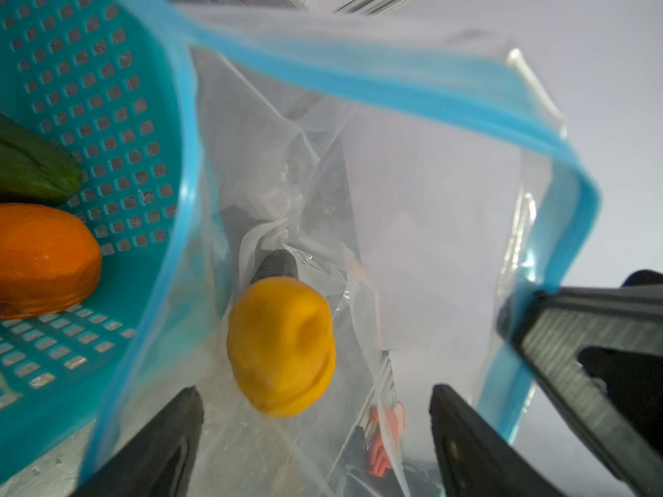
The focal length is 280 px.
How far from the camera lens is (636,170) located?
1.621ft

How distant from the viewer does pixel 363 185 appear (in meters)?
0.653

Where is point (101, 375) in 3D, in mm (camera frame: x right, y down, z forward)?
(-86, 45, 99)

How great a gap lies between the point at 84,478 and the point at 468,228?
640 mm

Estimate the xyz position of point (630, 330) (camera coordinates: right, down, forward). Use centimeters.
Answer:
(7.6, 2.0, 7.8)

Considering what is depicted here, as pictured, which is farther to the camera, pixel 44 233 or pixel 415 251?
pixel 415 251

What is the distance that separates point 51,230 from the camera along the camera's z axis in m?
0.122

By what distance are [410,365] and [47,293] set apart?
0.714 m

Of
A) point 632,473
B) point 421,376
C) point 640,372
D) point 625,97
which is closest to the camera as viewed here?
point 632,473

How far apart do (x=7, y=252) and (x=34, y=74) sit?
0.105 m

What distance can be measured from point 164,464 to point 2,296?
0.371 feet

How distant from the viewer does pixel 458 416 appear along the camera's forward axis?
81 millimetres

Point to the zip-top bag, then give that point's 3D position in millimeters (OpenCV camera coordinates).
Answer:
[424,193], at (198, -111, 619)

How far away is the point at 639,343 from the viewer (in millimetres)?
78

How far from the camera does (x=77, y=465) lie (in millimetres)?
164

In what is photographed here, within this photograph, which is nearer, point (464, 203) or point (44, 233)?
point (44, 233)

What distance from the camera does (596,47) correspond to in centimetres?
47.8

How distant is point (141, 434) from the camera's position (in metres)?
0.068
